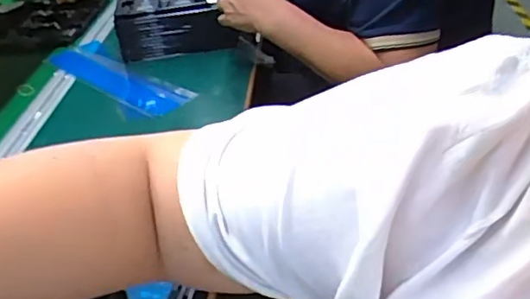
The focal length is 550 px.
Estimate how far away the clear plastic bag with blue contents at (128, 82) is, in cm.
89.7
